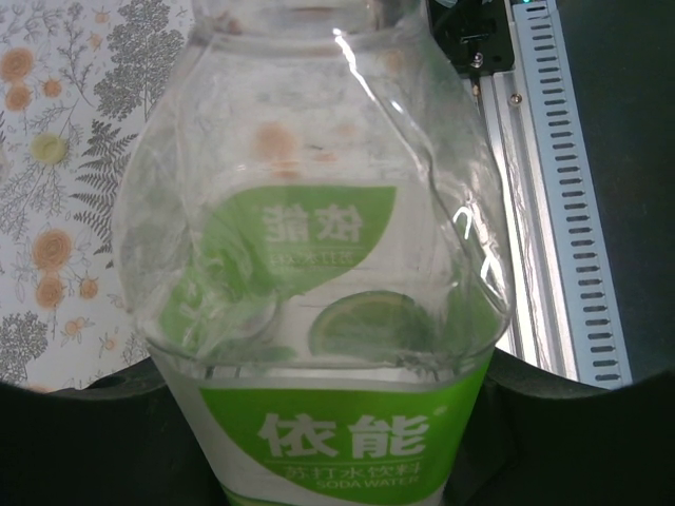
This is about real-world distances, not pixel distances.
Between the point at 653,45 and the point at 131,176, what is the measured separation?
1.613 ft

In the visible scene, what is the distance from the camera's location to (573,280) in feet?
1.130

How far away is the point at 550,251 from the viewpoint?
1.151 feet

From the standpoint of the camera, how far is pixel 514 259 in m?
0.352

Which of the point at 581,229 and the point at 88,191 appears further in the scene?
the point at 88,191

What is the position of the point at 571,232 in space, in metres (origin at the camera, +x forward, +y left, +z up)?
(0.352, -0.204, 0.018)

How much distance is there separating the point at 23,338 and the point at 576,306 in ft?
1.627

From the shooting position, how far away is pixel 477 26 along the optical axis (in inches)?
15.15

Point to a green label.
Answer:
[317, 211]

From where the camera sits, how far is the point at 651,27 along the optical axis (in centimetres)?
37.7

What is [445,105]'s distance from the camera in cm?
36.9

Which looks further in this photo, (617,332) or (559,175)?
(559,175)

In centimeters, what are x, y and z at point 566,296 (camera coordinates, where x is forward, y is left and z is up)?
(34.3, -19.5, -3.6)

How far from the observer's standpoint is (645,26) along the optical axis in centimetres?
37.8

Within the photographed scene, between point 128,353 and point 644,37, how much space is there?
0.553 m

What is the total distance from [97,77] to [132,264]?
215 millimetres

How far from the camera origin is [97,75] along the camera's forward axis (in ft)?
1.405

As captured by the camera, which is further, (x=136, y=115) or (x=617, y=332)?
(x=136, y=115)
